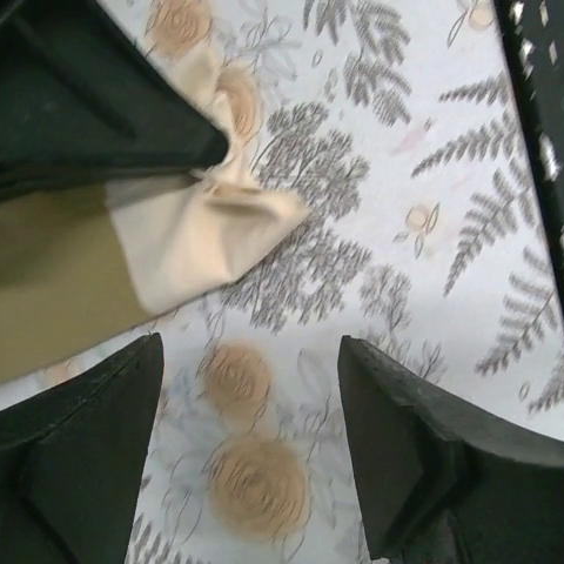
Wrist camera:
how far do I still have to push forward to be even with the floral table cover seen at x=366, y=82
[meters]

0.095 meters or so.

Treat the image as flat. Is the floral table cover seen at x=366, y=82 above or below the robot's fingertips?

The floral table cover seen at x=366, y=82 appears above the robot's fingertips in the image.

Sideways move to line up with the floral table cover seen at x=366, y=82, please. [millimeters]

My estimate is 44 millimeters to the right.

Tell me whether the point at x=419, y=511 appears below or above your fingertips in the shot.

The point at x=419, y=511 appears below the fingertips in the shot.

